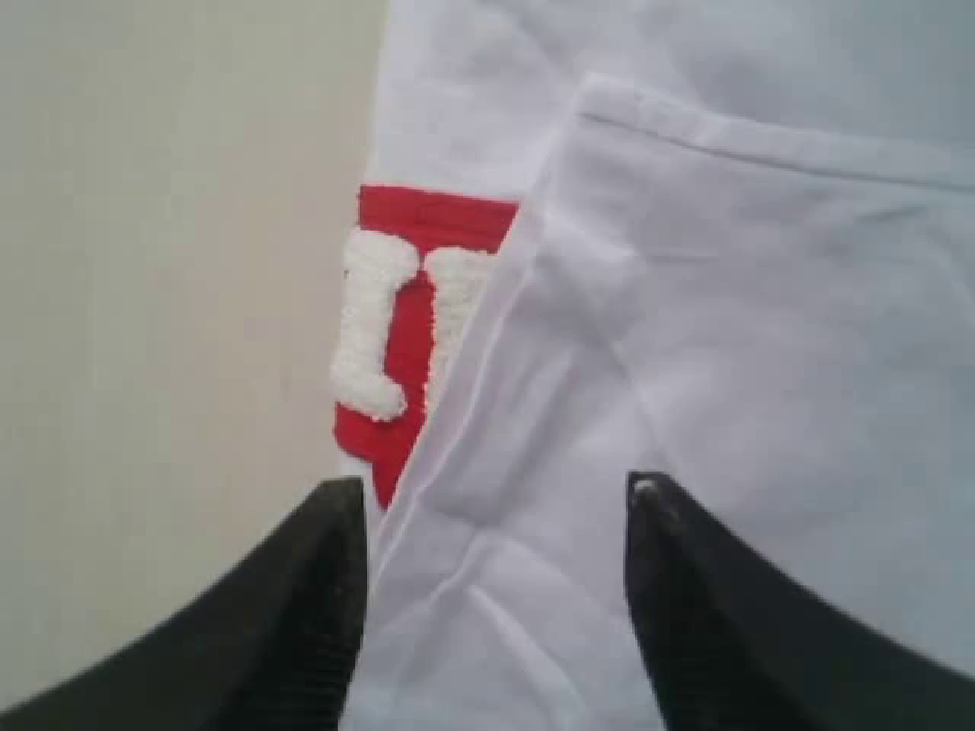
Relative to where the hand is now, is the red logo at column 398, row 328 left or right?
It's left for the red logo at column 398, row 328.

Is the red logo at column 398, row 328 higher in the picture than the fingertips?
Yep.

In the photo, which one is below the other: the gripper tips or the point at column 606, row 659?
The point at column 606, row 659 appears below the gripper tips in the photo.

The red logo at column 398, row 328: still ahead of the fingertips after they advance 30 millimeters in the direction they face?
yep

